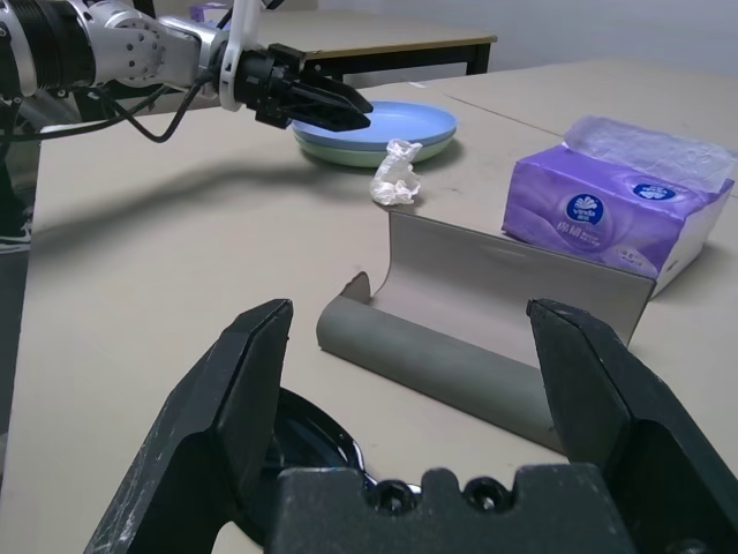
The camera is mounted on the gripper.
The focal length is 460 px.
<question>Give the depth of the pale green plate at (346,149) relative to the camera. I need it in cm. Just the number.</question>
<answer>46.1</answer>
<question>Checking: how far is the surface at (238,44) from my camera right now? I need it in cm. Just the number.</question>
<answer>38.1</answer>
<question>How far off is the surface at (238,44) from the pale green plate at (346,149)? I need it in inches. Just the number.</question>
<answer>5.4</answer>
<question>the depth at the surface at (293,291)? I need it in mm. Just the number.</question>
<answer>304</answer>
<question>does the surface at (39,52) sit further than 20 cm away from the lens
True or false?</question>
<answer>true</answer>
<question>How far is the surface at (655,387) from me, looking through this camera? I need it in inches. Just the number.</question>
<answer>3.3</answer>
